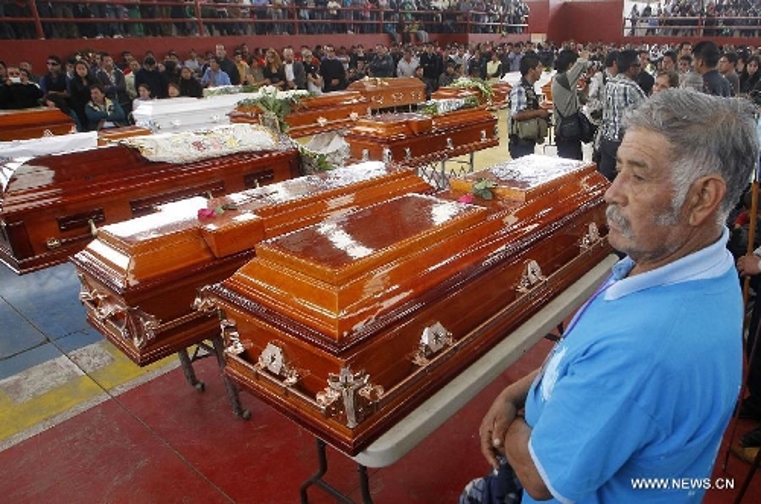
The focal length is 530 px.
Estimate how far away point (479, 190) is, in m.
2.232
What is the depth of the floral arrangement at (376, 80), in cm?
802.3
